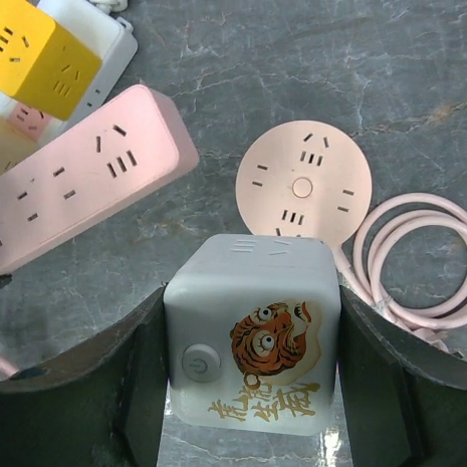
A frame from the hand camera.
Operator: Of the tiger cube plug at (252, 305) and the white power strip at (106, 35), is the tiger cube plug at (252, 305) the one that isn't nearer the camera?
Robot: no
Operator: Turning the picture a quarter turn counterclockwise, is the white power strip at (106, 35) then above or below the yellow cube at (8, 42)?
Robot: above
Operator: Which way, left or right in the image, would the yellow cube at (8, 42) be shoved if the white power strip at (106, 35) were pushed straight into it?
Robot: left
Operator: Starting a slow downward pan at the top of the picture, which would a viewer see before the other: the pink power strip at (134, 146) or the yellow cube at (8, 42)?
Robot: the yellow cube
